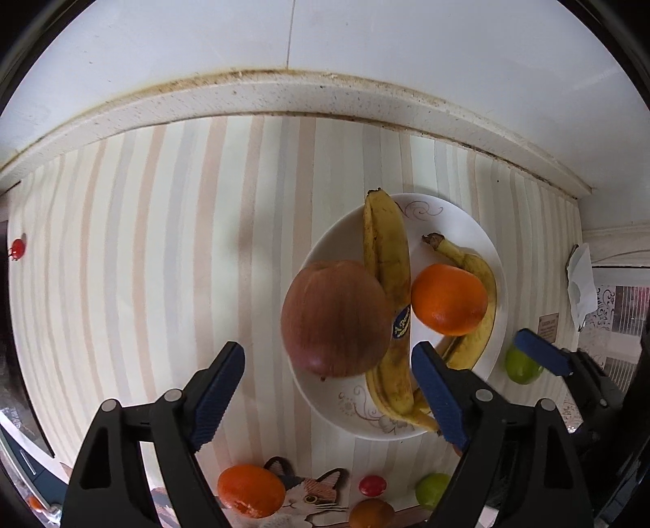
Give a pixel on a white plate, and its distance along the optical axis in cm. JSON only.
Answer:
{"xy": [345, 227], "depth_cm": 16.9}

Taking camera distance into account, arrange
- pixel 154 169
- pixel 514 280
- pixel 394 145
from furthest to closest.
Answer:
1. pixel 514 280
2. pixel 394 145
3. pixel 154 169

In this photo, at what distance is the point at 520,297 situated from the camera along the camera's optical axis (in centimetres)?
24.1

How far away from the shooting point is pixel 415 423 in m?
0.16

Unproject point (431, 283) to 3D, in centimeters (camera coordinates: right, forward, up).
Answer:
(7.3, 16.2, -0.5)

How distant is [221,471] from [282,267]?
223 millimetres

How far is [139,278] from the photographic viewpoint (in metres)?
0.17

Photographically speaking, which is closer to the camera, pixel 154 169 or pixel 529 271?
pixel 154 169

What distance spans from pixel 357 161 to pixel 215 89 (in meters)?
0.14

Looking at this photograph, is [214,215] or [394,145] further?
[394,145]

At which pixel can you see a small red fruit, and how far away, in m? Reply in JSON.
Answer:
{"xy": [372, 485], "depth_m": 0.192}

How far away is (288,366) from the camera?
7.63 inches

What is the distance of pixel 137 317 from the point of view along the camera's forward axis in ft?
0.56

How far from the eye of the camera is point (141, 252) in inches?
6.72

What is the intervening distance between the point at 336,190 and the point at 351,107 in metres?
0.08

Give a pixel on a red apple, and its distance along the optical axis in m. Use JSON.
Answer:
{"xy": [334, 319], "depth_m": 0.117}

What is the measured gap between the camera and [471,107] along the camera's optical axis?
0.17 meters

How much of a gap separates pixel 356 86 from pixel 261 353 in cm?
23.2

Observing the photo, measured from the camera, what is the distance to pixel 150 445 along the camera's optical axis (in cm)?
16.8

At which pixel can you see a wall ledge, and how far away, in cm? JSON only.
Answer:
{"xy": [284, 94], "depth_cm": 16.3}

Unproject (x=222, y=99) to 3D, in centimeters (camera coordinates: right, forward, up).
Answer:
(-8.7, 15.8, 14.9)
